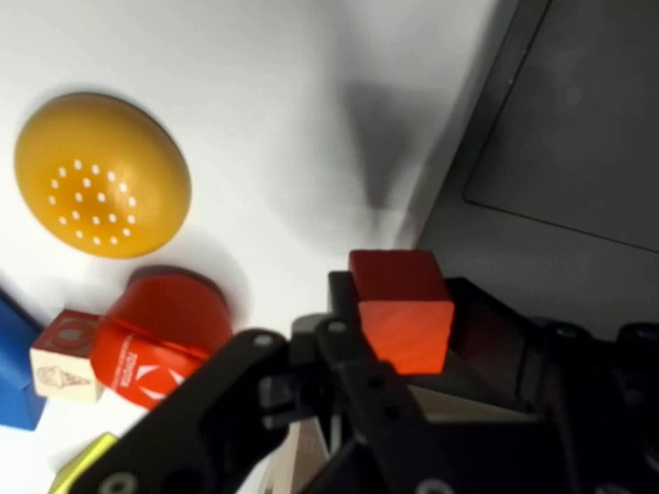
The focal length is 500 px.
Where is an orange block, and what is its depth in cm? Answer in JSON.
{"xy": [406, 336], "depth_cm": 15.5}
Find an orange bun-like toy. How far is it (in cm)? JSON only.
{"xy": [101, 175], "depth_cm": 17.5}
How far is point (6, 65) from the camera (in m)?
0.179
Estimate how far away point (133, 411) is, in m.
0.277
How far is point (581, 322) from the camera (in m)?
0.214
